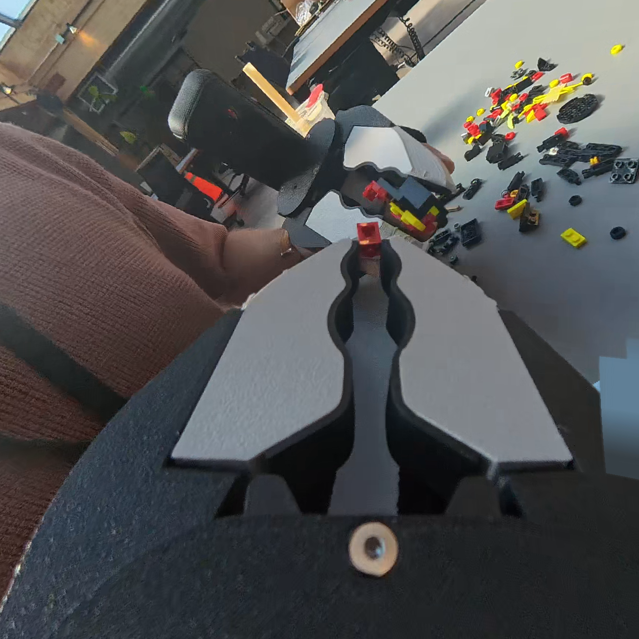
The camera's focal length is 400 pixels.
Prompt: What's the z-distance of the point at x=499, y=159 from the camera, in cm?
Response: around 33.7 cm

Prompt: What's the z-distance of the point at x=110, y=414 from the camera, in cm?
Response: around 28.3 cm

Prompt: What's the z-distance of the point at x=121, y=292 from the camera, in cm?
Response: around 31.1 cm

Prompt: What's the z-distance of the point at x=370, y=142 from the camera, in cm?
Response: around 21.4 cm

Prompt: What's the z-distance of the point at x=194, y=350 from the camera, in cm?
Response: around 8.8 cm

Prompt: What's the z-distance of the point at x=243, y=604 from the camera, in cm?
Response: around 5.0 cm

